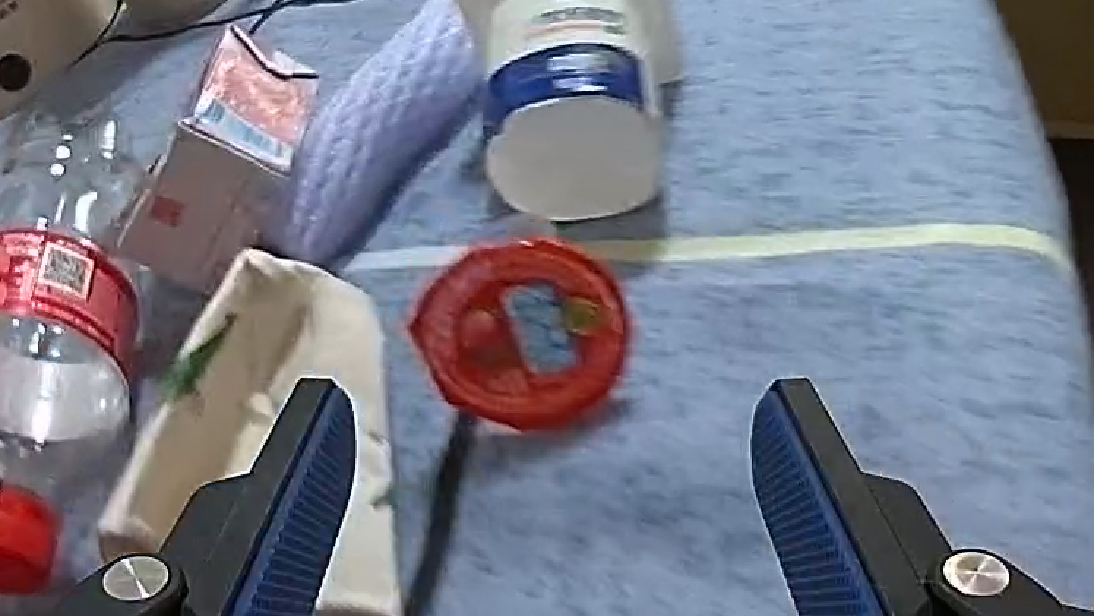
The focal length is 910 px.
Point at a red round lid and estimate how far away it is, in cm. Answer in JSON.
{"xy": [525, 329], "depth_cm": 19.1}
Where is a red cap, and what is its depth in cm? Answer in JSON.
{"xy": [3, 539], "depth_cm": 17.0}
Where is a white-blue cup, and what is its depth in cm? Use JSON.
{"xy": [576, 103], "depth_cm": 21.6}
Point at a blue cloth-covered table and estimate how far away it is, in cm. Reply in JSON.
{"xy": [701, 600], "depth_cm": 16.2}
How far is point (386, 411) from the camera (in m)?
0.20
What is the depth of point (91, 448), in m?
0.21
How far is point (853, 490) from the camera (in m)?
0.09
